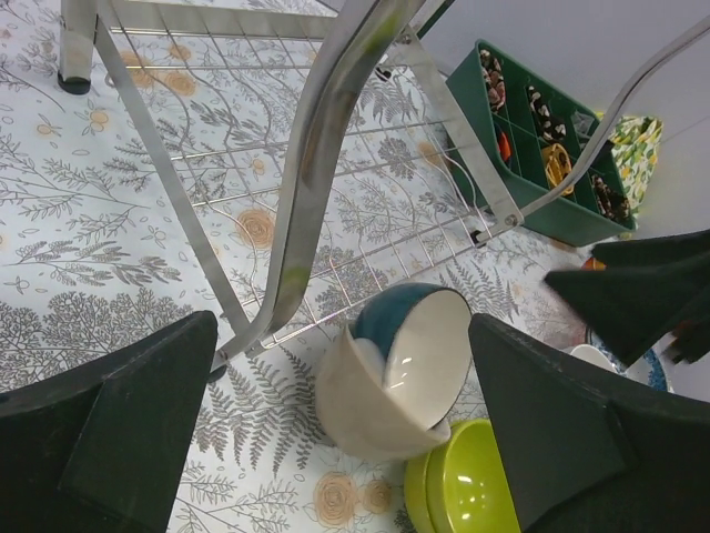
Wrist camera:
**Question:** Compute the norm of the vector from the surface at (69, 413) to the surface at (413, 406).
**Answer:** Somewhere around 9.4 in.

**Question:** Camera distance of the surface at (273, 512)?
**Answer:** 12.5 in or so.

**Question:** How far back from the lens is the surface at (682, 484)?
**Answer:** 2.2 in from the camera.

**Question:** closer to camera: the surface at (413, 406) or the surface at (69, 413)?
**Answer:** That would be the surface at (69, 413).

